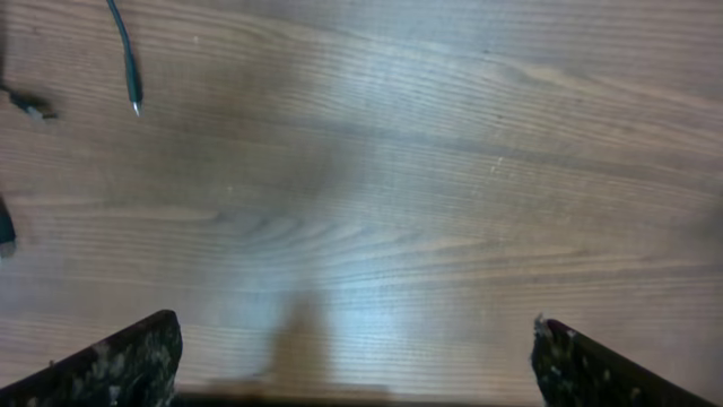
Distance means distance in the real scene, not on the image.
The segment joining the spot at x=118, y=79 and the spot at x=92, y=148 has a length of 62 millimeters.
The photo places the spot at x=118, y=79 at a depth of 285 millimeters.
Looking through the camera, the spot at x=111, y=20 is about 272 millimeters away.
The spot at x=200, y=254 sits 336 millimeters from the camera.
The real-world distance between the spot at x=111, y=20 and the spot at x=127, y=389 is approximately 297 millimeters.
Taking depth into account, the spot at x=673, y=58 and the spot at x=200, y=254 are 458 millimeters apart.
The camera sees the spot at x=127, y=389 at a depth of 77 millimeters.
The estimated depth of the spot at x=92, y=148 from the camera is 299 millimeters.
